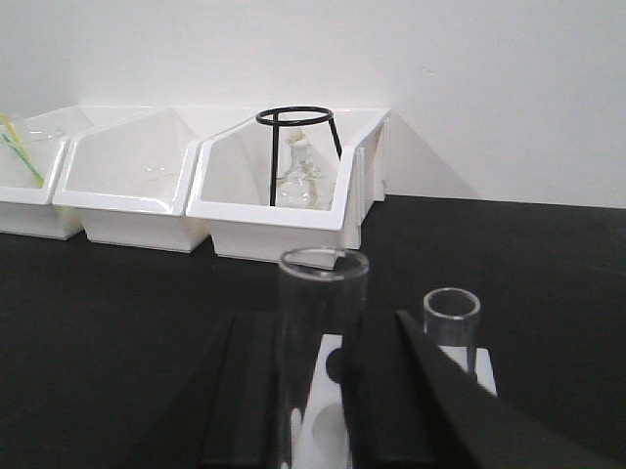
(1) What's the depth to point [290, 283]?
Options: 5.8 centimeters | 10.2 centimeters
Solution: 10.2 centimeters
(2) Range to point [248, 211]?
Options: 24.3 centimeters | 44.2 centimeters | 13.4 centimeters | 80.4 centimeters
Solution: 44.2 centimeters
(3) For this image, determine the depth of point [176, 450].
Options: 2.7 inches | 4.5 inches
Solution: 2.7 inches
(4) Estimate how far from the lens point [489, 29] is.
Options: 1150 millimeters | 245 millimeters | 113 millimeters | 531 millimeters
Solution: 531 millimeters
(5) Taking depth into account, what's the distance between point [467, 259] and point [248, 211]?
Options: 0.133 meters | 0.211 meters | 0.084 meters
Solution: 0.211 meters
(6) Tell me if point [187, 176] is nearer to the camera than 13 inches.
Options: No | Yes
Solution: No
